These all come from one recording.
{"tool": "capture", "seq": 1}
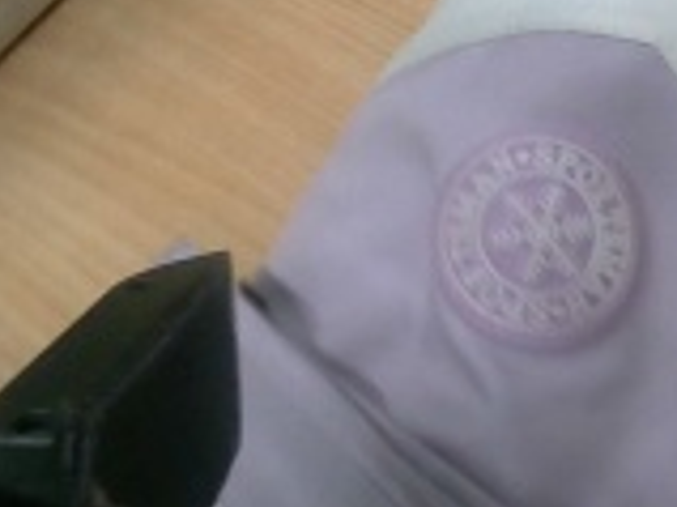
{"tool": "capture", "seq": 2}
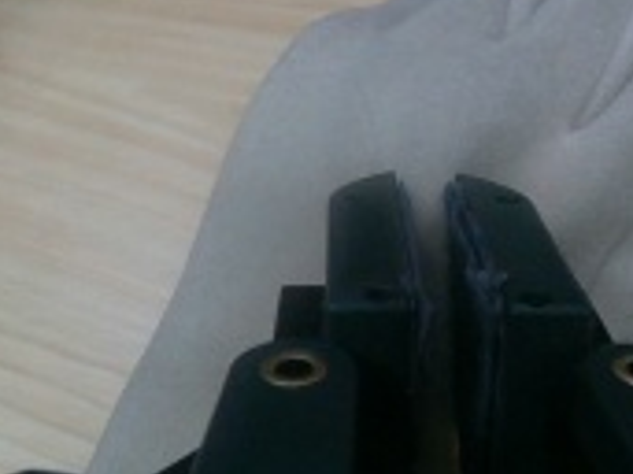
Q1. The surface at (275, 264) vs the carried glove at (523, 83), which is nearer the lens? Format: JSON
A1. {"value": "carried glove at (523, 83)"}

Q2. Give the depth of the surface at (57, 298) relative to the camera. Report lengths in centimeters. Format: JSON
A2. {"value_cm": 23.7}

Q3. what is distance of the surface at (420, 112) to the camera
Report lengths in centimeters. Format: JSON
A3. {"value_cm": 11.3}

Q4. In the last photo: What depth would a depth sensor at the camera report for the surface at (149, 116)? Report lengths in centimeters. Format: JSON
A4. {"value_cm": 27.5}

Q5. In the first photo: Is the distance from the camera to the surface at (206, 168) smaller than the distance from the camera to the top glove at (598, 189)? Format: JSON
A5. {"value": false}

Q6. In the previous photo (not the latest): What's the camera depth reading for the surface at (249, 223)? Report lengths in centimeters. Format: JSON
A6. {"value_cm": 23.1}

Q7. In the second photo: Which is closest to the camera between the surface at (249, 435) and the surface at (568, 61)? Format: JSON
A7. {"value": "surface at (249, 435)"}

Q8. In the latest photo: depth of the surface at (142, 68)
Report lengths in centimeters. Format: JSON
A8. {"value_cm": 29.0}

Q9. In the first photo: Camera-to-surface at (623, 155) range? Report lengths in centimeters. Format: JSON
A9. {"value_cm": 12.5}

